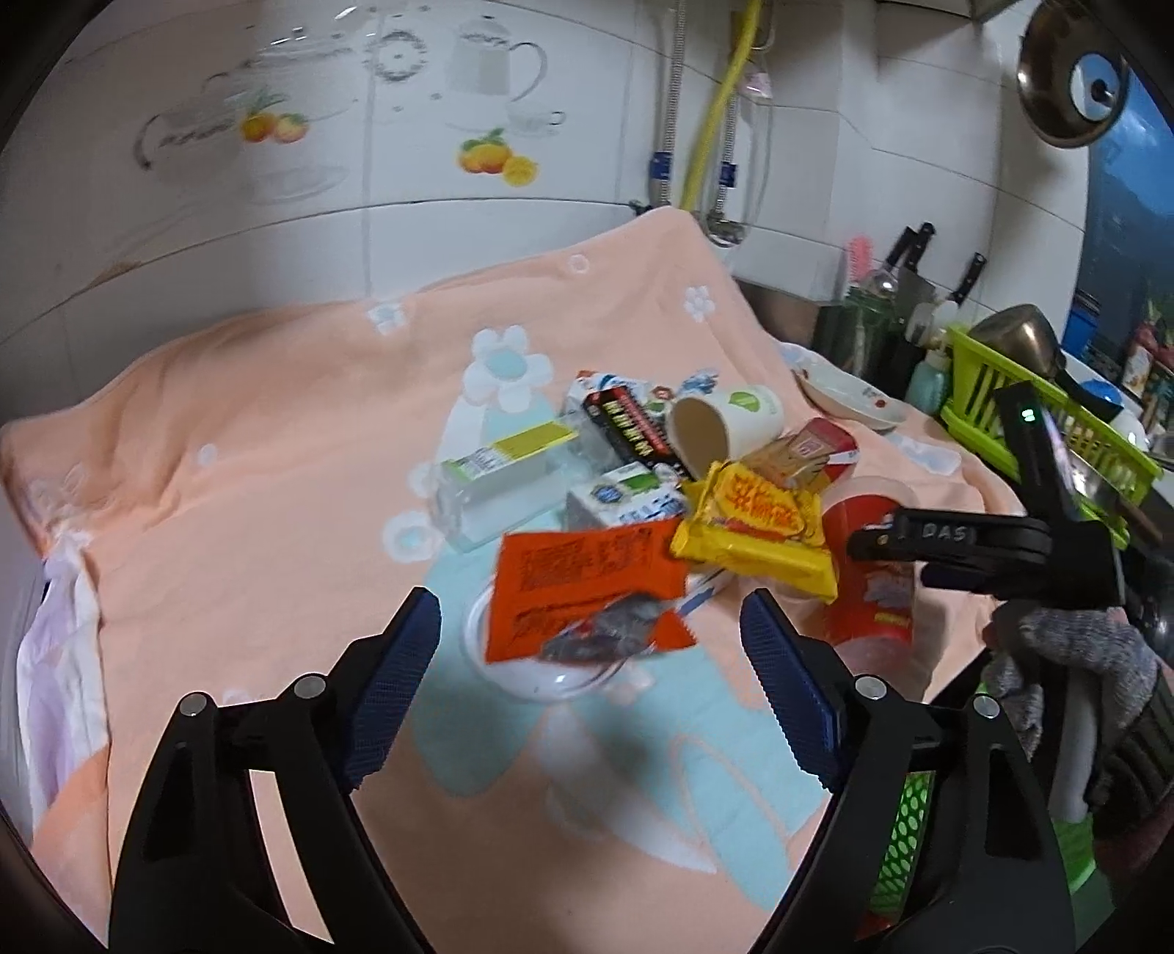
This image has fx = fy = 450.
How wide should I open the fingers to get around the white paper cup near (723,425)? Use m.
0.051 metres wide.
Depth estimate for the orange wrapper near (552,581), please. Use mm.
241 millimetres or so.
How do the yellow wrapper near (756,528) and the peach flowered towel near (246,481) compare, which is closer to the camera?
The yellow wrapper is nearer the lens.
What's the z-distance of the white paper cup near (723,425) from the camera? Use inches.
About 12.1 inches.
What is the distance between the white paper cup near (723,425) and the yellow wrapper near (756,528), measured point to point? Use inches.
Close to 4.0 inches.
